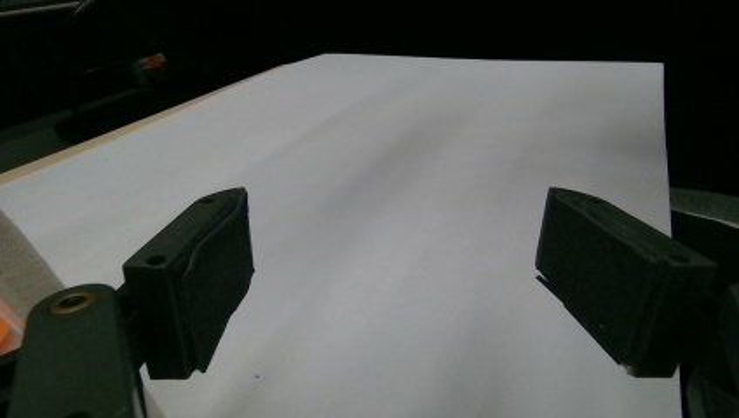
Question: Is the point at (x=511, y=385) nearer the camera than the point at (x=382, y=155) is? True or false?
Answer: true

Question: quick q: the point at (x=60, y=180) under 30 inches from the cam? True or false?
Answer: true

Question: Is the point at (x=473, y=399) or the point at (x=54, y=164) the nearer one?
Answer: the point at (x=473, y=399)

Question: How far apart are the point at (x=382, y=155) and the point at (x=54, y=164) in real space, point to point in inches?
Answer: 12.5 inches

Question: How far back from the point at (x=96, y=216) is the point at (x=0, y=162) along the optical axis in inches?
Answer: 27.4 inches

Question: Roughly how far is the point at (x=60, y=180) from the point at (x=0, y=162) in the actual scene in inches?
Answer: 37.0 inches

